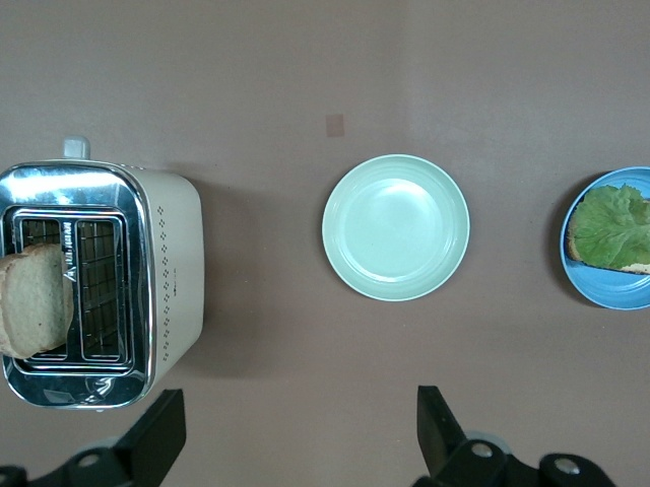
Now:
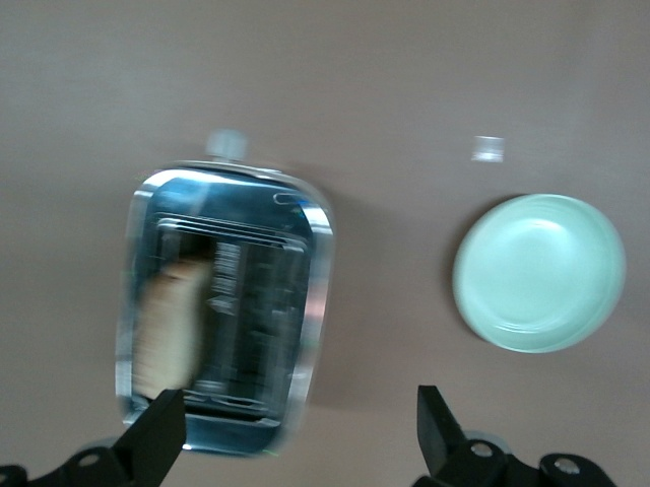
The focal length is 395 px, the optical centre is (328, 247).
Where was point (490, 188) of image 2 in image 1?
[342, 159]
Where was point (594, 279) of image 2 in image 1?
[451, 226]
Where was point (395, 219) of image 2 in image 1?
[264, 199]
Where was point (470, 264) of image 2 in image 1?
[335, 228]
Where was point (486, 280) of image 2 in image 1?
[354, 241]
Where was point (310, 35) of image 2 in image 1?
[164, 53]
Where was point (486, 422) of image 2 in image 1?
[385, 373]
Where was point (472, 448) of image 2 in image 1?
on the gripper
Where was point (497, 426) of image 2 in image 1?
[395, 376]
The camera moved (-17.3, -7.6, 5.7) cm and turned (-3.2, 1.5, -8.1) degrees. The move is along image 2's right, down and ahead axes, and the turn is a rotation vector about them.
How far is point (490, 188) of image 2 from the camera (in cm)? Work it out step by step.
In image 1: (342, 159)
Lens distortion: small
Corrected for the turn = (342, 159) rotated by (3.2, -1.5, 8.1) degrees = (346, 138)
Disparity in x = 346 - 490 = -144 px
Pixels from centre = 346 - 328 = 18 px
Depth = (focal length × move right - pixels from centre × move ahead) / disparity = (395 × (-17.3) - 18 × 5.7) / (-144) = (-6833.5 - 102.6) / (-144) = -6936.1 / (-144) = 48.2 cm
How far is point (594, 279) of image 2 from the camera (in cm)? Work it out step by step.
In image 1: (451, 226)
Lens distortion: small
Corrected for the turn = (451, 226) rotated by (3.2, -1.5, 8.1) degrees = (443, 221)
Disparity in x = 443 - 594 = -151 px
Pixels from centre = 443 - 328 = 115 px
Depth = (focal length × move right - pixels from centre × move ahead) / disparity = (395 × (-17.3) - 115 × 5.7) / (-151) = (-6833.5 - 655.5) / (-151) = -7489 / (-151) = 49.6 cm
